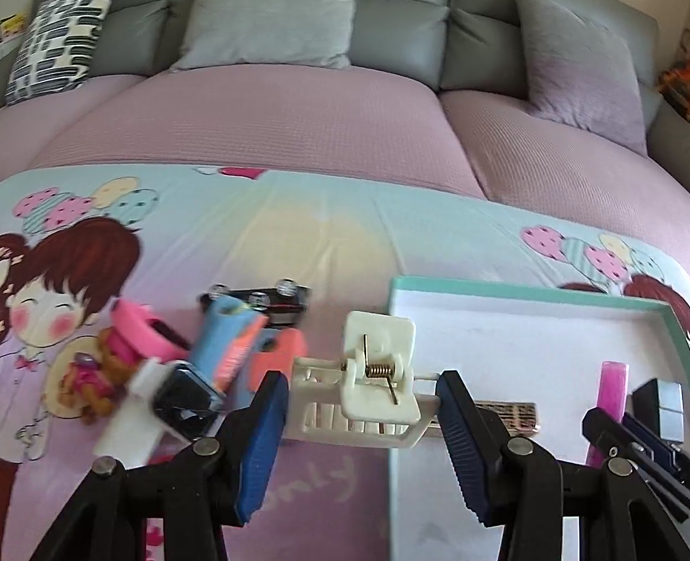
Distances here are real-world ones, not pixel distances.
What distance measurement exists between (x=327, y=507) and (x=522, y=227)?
1.073ft

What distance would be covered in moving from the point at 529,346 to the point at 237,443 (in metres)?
0.23

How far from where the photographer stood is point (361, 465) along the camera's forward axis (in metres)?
0.18

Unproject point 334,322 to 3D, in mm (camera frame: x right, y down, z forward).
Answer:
(-7, 29, 247)

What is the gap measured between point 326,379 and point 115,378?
0.499 feet

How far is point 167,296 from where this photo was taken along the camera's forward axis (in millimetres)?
245

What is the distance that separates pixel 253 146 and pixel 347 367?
0.40 meters

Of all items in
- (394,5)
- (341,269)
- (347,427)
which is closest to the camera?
(347,427)

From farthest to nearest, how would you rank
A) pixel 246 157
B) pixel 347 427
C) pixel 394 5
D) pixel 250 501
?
1. pixel 394 5
2. pixel 246 157
3. pixel 347 427
4. pixel 250 501

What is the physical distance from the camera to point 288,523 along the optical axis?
0.16m

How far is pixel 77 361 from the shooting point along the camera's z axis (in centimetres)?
17.6

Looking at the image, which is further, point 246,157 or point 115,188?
point 246,157

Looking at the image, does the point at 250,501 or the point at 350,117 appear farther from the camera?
the point at 350,117

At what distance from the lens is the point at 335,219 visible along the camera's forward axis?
0.32 meters

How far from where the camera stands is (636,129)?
0.64 m

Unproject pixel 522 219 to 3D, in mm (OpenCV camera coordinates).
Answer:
(199, -70, 360)

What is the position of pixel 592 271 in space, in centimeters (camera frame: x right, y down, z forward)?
(25.6, -1.1, 30.5)

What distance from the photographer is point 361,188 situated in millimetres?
362

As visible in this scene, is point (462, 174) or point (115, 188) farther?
point (462, 174)

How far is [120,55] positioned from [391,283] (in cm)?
108.4

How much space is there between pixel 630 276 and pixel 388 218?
0.956 ft

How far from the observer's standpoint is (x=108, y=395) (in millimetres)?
172

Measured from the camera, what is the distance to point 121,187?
33.1cm
